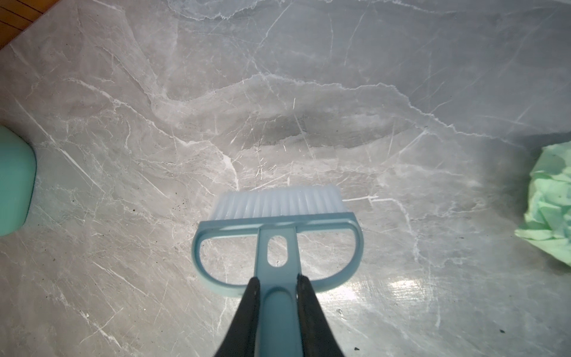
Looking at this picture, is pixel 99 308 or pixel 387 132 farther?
pixel 99 308

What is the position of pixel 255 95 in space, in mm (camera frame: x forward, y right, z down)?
(240, -28, -87)

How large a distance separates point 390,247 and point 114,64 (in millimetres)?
445

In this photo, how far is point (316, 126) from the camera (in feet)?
0.72

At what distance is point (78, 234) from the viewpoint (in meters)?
0.34

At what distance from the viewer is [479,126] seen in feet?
0.58

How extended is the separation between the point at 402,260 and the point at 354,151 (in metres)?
0.11

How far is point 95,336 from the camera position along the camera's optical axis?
338 millimetres

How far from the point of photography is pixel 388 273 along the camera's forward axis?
0.20 m

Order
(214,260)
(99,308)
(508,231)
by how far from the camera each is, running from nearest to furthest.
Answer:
1. (508,231)
2. (214,260)
3. (99,308)

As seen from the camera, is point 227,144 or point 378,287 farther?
point 227,144

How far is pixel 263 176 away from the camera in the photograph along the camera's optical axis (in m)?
0.24

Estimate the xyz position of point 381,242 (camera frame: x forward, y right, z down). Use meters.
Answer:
(0.202, 0.104, 0.066)

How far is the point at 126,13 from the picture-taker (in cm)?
30.1

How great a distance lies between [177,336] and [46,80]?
47.4 cm

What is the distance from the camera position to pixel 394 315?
0.657ft

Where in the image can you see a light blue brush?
(278, 213)

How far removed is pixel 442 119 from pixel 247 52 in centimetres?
21.6
